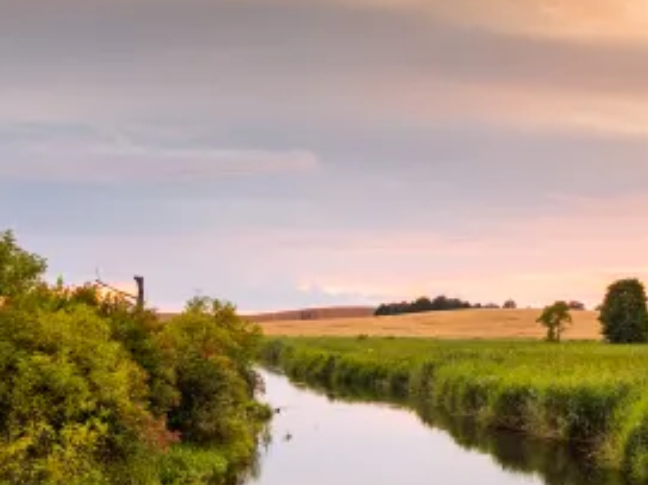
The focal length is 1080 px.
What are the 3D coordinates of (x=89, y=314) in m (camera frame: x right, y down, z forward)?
(-4.42, 1.36, 20.27)

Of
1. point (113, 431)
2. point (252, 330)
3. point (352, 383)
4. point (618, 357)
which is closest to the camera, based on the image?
point (113, 431)

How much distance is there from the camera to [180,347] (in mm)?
26006

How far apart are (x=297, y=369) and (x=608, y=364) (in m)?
30.4

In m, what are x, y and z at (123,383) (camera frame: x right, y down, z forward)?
(-3.48, 2.45, 18.58)

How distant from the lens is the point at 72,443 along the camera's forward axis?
16910 millimetres

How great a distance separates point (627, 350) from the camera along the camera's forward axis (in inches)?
2277

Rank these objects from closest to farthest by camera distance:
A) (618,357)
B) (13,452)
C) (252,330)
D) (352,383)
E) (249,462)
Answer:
1. (13,452)
2. (249,462)
3. (252,330)
4. (618,357)
5. (352,383)

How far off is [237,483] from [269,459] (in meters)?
3.99

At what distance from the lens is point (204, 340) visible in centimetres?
2709

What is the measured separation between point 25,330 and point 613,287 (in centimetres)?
6637

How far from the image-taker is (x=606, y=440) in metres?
27.0

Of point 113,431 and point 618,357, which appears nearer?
point 113,431

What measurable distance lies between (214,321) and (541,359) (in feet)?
71.2

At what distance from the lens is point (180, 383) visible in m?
25.7

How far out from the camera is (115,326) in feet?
75.4

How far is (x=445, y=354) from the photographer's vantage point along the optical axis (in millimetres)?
54938

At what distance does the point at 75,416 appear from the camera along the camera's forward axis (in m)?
17.8

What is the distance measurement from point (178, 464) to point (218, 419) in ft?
12.5

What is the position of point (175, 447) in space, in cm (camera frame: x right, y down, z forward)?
(-328, 455, 2368)

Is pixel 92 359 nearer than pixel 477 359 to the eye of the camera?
Yes

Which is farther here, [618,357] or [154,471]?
[618,357]

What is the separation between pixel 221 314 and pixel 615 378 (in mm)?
11639
